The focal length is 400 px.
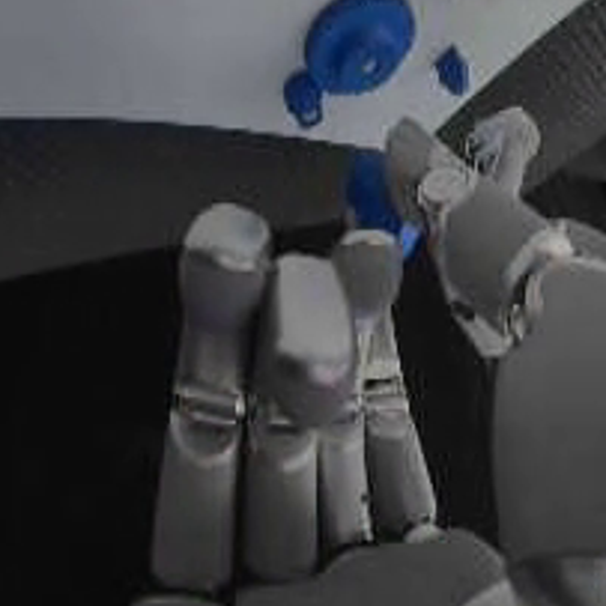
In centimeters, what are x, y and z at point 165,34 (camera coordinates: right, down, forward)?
(-6.5, -9.1, 16.3)

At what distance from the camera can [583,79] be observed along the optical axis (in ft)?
1.075

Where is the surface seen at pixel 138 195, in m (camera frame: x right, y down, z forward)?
(-0.110, -0.055, 0.260)

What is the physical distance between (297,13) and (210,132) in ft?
0.270

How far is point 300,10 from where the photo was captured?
17.7cm

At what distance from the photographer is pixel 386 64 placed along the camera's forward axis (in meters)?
0.199

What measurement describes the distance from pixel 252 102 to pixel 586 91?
1.262 feet

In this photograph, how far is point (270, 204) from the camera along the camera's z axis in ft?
1.152

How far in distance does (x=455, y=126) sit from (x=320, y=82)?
0.187 m

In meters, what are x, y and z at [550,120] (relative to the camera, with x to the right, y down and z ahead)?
(0.287, -0.182, 0.401)

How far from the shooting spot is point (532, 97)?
33.6 cm

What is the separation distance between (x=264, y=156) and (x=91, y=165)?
11.7cm

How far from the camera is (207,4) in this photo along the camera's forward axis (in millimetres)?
158

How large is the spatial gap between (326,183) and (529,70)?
200mm

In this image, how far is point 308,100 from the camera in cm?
21.4

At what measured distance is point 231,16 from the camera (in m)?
0.168

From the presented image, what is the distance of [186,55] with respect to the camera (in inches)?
7.02

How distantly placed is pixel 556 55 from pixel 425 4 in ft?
0.585
